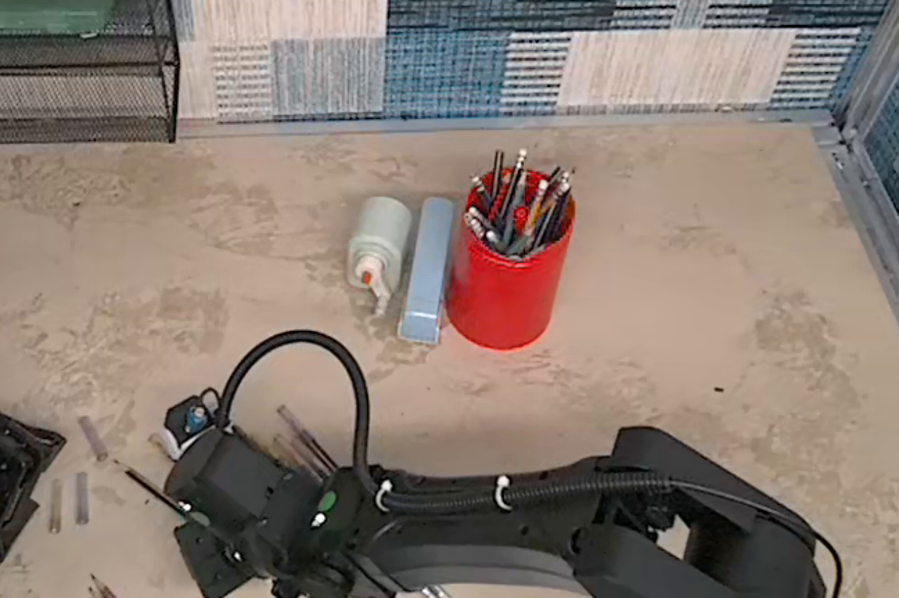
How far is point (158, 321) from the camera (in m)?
1.064
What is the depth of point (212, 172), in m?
1.202
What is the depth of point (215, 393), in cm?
82.3
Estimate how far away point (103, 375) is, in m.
1.026
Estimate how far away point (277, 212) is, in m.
1.154
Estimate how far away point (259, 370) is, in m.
0.813
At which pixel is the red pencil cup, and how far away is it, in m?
(497, 307), 1.040 m
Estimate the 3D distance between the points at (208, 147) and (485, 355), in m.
0.407
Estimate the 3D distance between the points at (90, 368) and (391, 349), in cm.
29.6
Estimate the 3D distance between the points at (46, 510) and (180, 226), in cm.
33.9
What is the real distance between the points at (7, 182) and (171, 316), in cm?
27.7
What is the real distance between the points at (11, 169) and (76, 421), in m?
0.348
